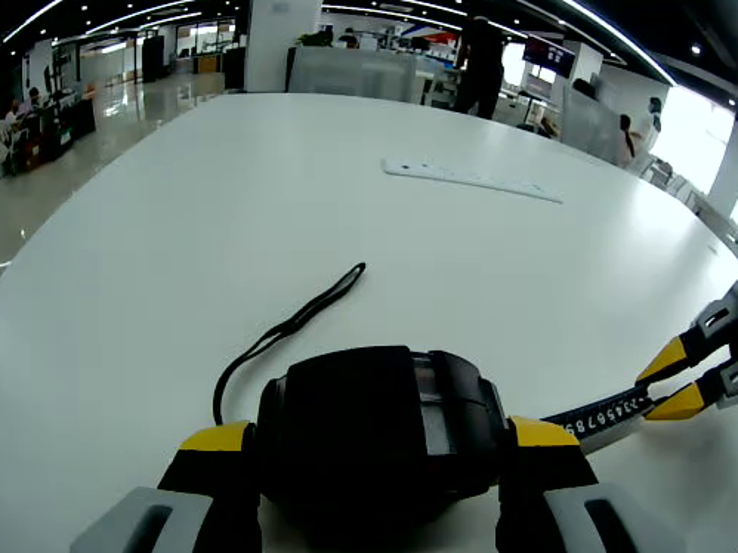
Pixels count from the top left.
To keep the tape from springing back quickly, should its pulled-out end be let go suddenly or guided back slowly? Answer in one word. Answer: Slowly
how about the tape measure at pixel x=380, y=405, is it farther than 30 mm from the camera
Answer yes or no. Answer: yes
Which one is closer to the lens, pixel x=144, y=296 or pixel x=367, y=200, in this image? Answer: pixel x=144, y=296
At what distance from the camera does pixel x=361, y=163 appear? No need to be exact. Answer: approximately 400 mm
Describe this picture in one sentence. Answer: A gripper with yellow-tipped fingers holds a black tape measure with a wrist strap over a white table, while another gripper at the right holds the end of its tape, with a white strip lying further back and an office behind.
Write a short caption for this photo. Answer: Two robot grippers pull out a black tape measure on a white table in an office.
Camera distance of pixel x=256, y=70? No need to be exact. Answer: approximately 3787 mm
